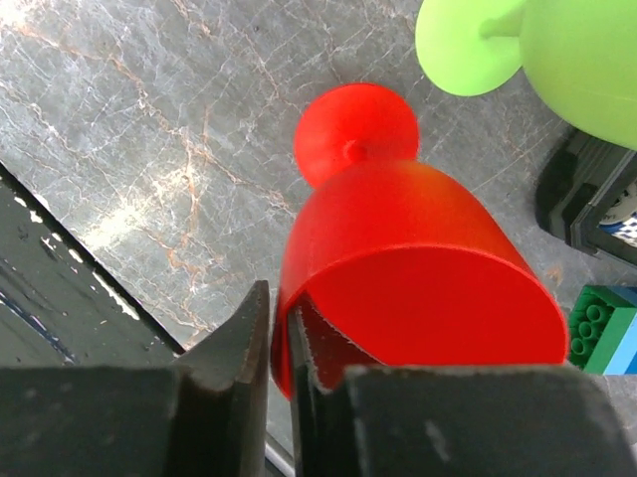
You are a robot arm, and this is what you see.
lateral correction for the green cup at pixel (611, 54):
Right.
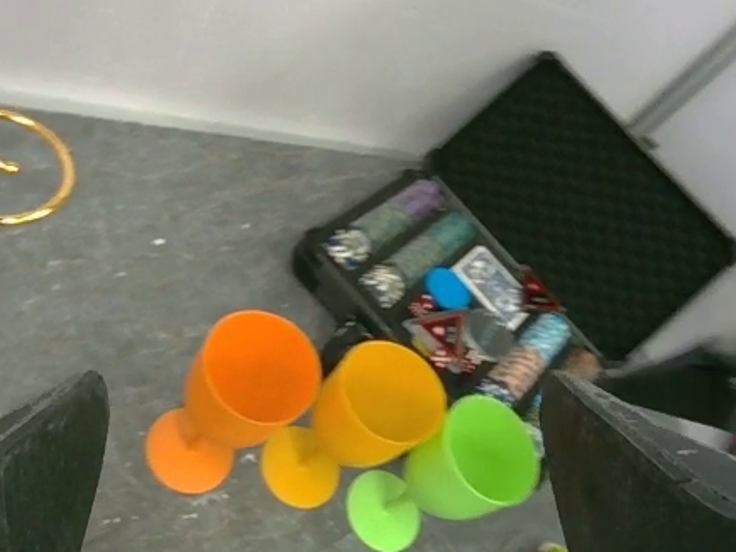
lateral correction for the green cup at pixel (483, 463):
Right.
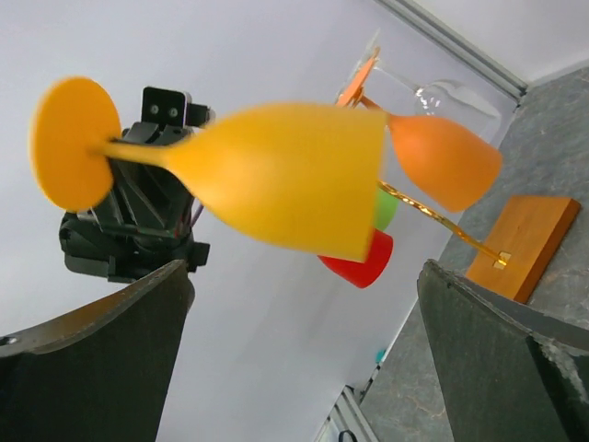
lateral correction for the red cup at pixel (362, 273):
Right.
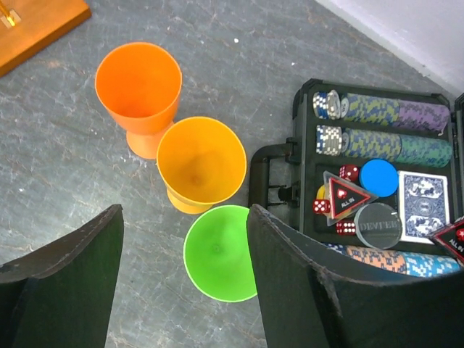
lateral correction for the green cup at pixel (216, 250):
Right.
